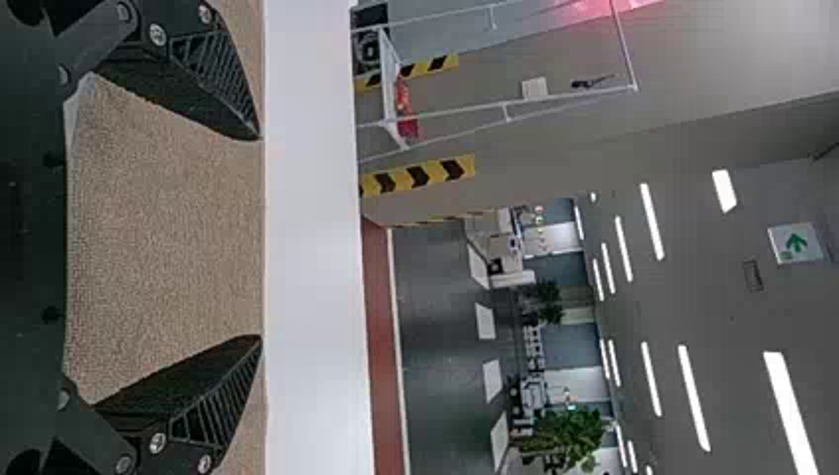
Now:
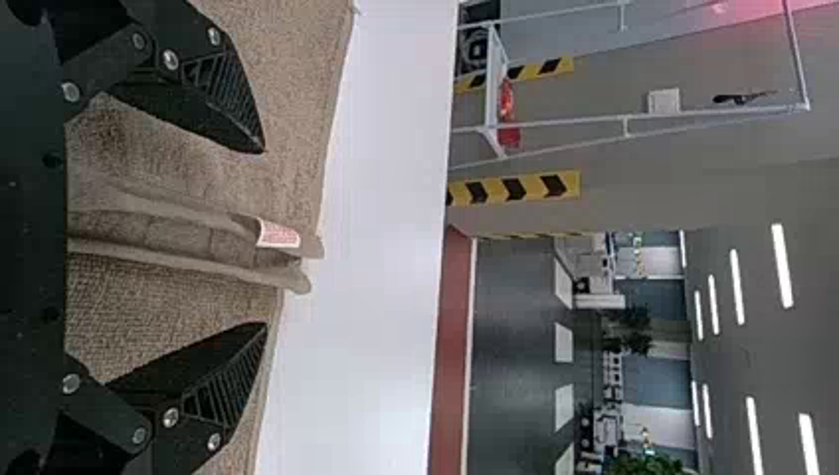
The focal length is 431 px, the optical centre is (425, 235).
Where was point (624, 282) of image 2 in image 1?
[532, 259]
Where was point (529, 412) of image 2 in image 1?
[461, 390]
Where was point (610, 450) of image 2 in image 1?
[538, 412]
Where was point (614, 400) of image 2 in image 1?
[537, 370]
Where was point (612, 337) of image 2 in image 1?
[529, 312]
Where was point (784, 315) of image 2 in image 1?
[659, 267]
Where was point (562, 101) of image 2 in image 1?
[451, 94]
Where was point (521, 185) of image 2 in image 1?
[424, 171]
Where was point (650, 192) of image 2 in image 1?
[533, 167]
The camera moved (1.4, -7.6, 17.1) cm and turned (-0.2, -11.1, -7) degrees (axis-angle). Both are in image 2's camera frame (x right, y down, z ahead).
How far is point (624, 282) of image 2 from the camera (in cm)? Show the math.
Same point in image 1: (532, 259)
Lens distortion: small
Corrected for the turn = (532, 259) rotated by (0.2, 11.1, 7) degrees = (622, 278)
Disparity in y = 278 − 282 = -4 px, too small to triangulate
Depth ≈ 1256.9 cm
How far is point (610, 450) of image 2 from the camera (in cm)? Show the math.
Same point in image 1: (538, 412)
Lens distortion: small
Corrected for the turn = (538, 412) rotated by (0.2, 11.1, 7) degrees = (608, 441)
Disparity in y = 441 − 450 = -9 px, too small to triangulate
Depth ≈ 812.6 cm
